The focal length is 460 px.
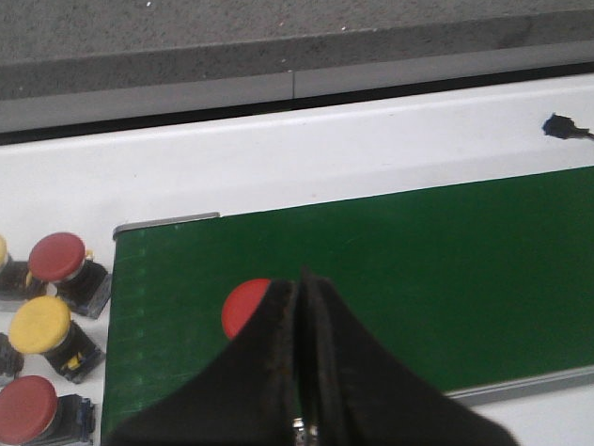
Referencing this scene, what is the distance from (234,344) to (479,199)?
1.025 feet

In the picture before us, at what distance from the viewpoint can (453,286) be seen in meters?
0.319

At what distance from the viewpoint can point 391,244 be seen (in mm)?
337

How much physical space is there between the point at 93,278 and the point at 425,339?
0.812ft

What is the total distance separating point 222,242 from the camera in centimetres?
33.8

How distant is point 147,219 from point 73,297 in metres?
0.099

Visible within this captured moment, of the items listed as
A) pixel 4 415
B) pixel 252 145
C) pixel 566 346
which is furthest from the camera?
pixel 252 145

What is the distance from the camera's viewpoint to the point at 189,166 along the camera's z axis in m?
0.462

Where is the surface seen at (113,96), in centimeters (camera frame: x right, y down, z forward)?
(-18.2, -12.5, 45.4)

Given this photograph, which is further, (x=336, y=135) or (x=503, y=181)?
(x=336, y=135)

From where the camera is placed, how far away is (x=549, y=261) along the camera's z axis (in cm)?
32.8

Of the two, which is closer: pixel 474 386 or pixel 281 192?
pixel 474 386

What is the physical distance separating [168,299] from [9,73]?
0.265 meters

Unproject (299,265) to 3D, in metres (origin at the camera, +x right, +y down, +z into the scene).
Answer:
(0.002, 0.030, 0.329)

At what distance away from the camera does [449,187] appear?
0.361m

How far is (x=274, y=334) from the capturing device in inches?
3.50

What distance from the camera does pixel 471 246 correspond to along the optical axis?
1.097ft
